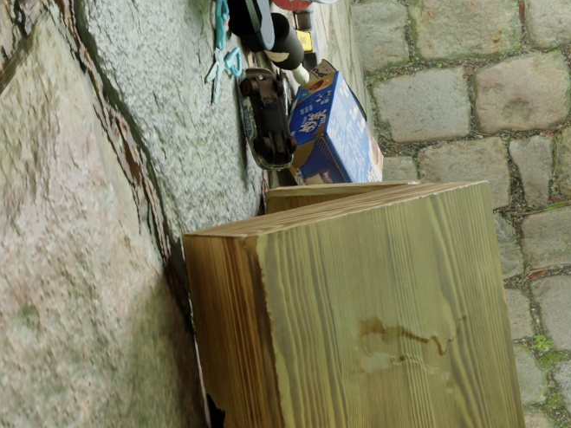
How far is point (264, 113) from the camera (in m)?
0.81
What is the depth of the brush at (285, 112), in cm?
107.0
